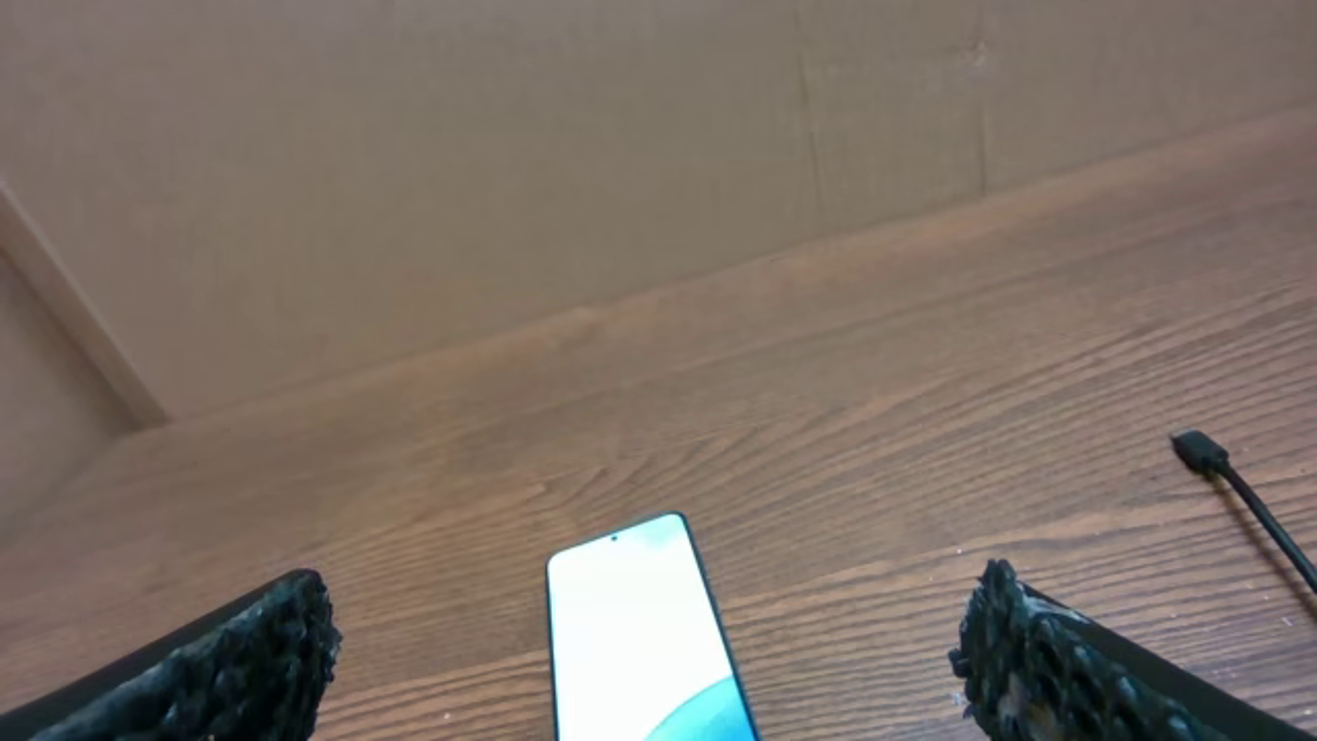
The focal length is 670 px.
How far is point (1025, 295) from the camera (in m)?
0.444
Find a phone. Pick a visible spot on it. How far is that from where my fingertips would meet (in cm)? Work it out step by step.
Where the fingertips would meet: pixel (653, 608), depth: about 9.5 cm
Phone: pixel (647, 680), depth: about 26.6 cm
Forward = object depth - fingertip depth = 26.6 - 9.5 = 17.1 cm
Right of the fingertips: about -0.4 cm
Down from the fingertips: about 9.0 cm
Straight-line distance = sqrt(forward^2 + right^2 + down^2) = sqrt(17.1^2 + (-0.4)^2 + 9.0^2) = 19.3 cm
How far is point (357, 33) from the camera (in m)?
0.517
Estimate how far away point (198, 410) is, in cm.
66.1
